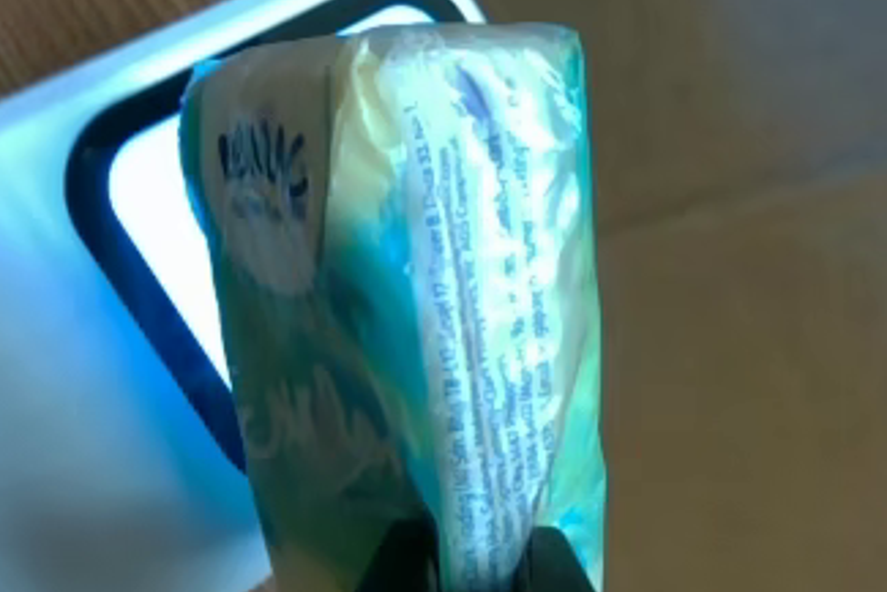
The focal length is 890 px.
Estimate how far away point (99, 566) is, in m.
0.15
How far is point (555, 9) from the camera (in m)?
0.23
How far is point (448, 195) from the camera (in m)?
0.08
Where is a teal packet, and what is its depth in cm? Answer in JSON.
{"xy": [386, 143], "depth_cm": 7.7}
